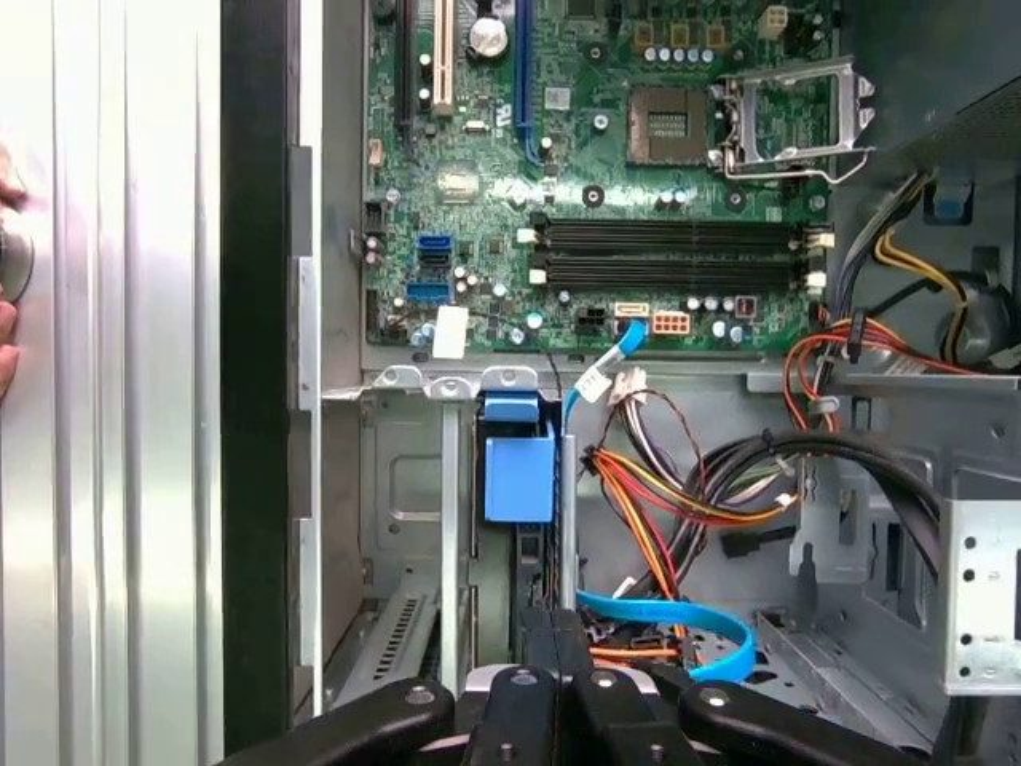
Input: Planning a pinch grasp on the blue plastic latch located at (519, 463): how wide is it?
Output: 0.021 m.
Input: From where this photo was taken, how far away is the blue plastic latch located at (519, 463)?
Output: 0.195 m.
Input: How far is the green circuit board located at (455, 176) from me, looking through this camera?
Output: 0.330 m.
